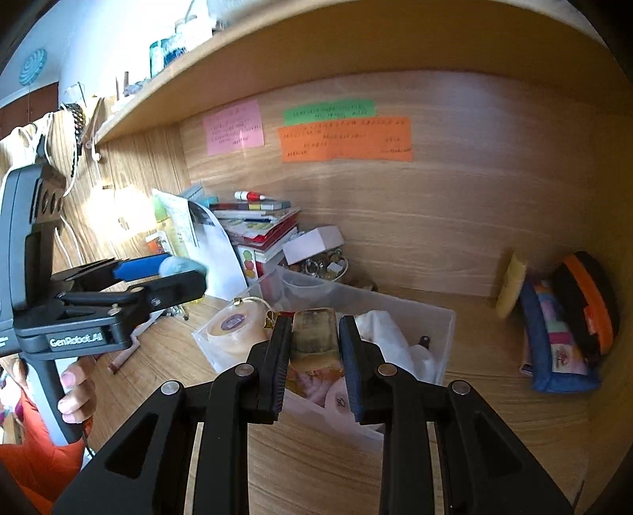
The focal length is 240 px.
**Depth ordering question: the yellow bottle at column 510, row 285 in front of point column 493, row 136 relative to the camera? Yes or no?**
no

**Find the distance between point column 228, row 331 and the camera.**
9 inches

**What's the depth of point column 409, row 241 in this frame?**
14 inches

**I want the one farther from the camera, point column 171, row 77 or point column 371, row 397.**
point column 171, row 77

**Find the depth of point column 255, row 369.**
3 inches

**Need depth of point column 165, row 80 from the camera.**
6 inches

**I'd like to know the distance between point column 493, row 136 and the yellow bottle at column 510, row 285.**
8 inches

